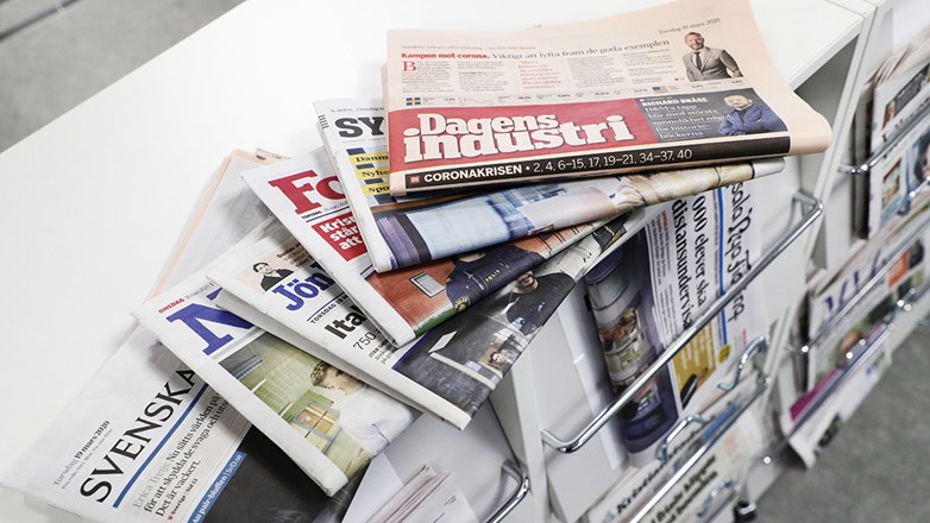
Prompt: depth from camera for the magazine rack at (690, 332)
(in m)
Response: It's about 0.961 metres away.

